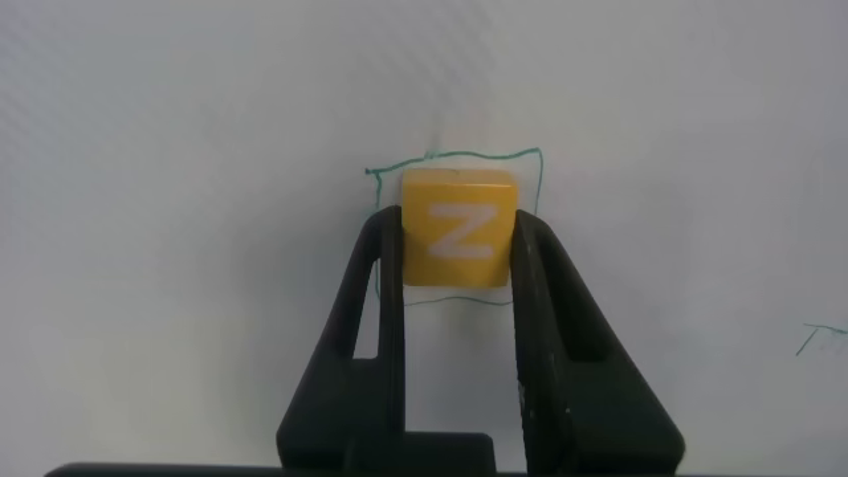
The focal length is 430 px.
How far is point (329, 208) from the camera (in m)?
0.127
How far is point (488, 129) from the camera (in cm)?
12.1
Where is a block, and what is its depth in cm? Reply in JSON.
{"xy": [457, 200], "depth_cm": 11.0}
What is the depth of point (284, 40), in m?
0.108
